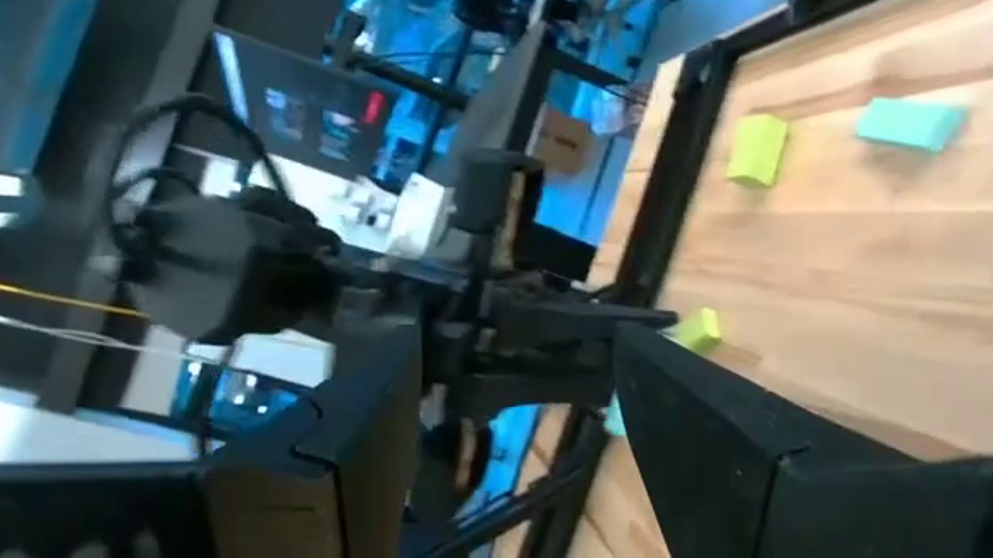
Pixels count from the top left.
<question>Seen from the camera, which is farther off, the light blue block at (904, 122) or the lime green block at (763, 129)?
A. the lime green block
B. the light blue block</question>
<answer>A. the lime green block</answer>
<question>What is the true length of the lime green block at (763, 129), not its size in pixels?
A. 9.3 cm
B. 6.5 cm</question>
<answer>B. 6.5 cm</answer>
